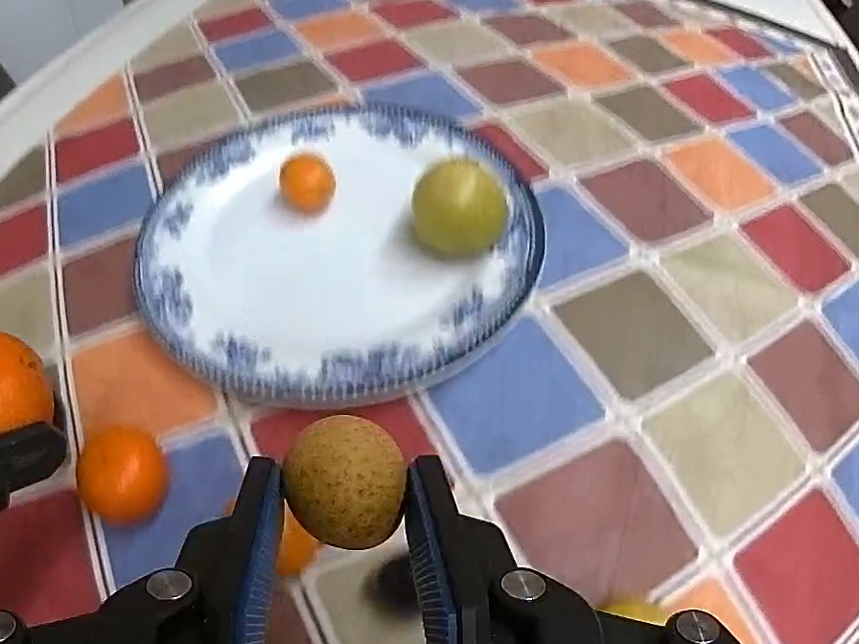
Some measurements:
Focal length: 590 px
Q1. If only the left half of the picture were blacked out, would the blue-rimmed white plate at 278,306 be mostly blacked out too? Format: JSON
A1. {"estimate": "yes"}

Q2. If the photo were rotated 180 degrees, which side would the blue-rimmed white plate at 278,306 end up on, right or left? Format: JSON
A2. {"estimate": "right"}

